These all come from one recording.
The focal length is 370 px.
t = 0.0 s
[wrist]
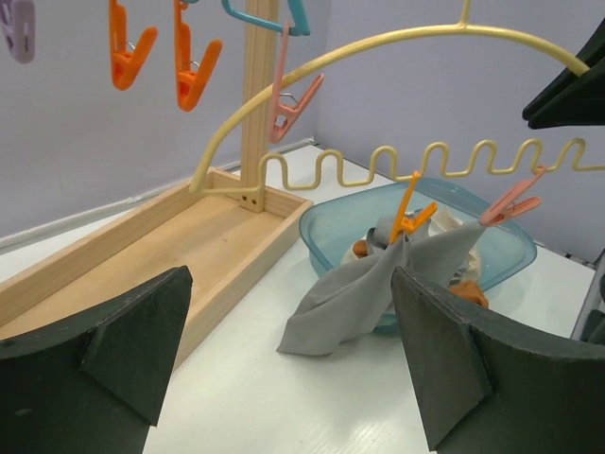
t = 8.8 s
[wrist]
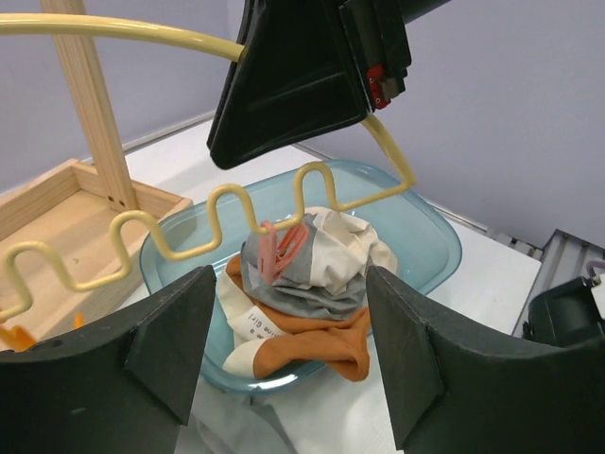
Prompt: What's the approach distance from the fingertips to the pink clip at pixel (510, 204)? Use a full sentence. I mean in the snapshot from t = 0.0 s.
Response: Along where the gripper points, the separation between its tips and the pink clip at pixel (510, 204) is 17.8 centimetres.

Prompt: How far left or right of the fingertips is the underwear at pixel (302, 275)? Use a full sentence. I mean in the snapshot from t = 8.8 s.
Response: The left/right gap between the gripper fingers and the underwear at pixel (302, 275) measures 0.4 centimetres to the right.

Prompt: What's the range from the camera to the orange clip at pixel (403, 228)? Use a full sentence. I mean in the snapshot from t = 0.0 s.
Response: The orange clip at pixel (403, 228) has a depth from the camera of 35.1 centimetres.

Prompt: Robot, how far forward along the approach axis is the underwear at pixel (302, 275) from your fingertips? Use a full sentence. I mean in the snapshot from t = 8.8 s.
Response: The approach depth from the fingertips to the underwear at pixel (302, 275) is about 12.5 centimetres.

